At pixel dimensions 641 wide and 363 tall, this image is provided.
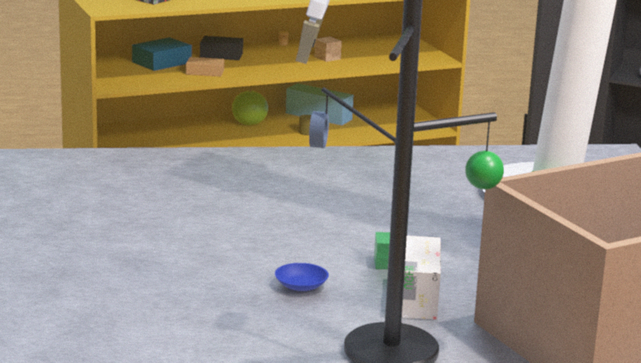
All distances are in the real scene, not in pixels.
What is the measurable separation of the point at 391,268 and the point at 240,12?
5.046 ft

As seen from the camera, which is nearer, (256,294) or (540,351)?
(540,351)

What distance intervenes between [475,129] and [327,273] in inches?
111.42

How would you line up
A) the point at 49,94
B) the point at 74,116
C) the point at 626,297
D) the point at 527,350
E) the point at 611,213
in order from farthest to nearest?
the point at 49,94, the point at 74,116, the point at 611,213, the point at 527,350, the point at 626,297

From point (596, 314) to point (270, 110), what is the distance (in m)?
1.727

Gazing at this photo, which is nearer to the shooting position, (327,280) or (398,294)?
(398,294)

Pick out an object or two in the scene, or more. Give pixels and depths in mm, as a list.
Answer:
- ball [484, 170]: 1927 mm

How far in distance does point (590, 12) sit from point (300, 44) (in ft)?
1.634

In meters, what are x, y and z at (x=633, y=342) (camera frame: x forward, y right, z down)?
(1.894, 0.408, 0.209)

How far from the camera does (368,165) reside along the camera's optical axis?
2.683 meters

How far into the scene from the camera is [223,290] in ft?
7.106

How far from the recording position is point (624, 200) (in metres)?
2.150

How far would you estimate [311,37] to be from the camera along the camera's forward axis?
7.773 feet

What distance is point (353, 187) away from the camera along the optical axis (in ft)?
8.466

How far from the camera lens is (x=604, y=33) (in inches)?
84.73

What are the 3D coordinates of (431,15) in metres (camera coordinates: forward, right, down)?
(3.432, 0.261, -0.391)

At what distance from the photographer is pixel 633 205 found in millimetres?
2162

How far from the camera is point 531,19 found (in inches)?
250.98
